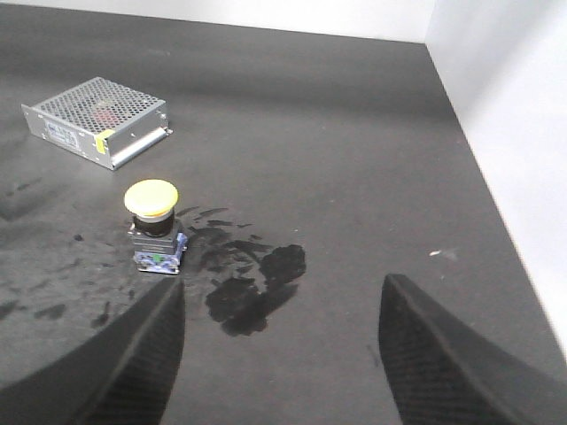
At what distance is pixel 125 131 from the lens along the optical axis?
46.9 centimetres

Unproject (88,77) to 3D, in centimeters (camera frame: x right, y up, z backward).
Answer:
(-27.8, 17.3, -63.0)

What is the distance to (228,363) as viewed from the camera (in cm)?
31.0

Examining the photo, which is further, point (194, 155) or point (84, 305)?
point (194, 155)

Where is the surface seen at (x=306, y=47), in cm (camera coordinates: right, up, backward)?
(4.0, 26.5, -77.0)

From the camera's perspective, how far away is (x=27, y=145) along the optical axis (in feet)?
1.62

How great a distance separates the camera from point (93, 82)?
0.53 metres

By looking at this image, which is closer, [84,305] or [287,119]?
[84,305]

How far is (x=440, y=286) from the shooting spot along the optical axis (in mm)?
374

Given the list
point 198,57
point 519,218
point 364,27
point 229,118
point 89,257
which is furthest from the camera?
point 364,27

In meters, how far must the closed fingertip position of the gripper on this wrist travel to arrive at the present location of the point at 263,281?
0.25

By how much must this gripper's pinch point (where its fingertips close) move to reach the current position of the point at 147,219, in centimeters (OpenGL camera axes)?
(-10.1, 1.5, -20.6)

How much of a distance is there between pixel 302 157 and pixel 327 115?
0.11 metres

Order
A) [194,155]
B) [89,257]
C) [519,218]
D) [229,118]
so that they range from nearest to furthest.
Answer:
1. [89,257]
2. [519,218]
3. [194,155]
4. [229,118]

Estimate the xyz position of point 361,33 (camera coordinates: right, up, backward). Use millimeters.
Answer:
(147, 311, -826)

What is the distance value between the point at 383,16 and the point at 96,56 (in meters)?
0.50

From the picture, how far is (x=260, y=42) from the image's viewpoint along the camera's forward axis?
2.535 feet

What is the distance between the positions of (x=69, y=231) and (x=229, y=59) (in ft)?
1.36

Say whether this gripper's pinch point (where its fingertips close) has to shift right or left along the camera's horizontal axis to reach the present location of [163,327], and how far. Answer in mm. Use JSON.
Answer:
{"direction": "left", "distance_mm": 27}

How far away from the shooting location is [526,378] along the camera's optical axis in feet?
0.23

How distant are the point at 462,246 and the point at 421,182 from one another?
3.83 inches

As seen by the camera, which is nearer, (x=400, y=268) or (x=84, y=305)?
(x=84, y=305)

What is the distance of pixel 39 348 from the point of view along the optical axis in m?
0.31

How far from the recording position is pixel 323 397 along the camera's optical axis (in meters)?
0.30

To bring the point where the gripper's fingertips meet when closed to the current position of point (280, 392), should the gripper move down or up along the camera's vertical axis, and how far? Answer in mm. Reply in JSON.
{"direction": "down", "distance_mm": 101}

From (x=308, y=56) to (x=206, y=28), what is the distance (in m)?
0.20

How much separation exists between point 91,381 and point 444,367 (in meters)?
0.06
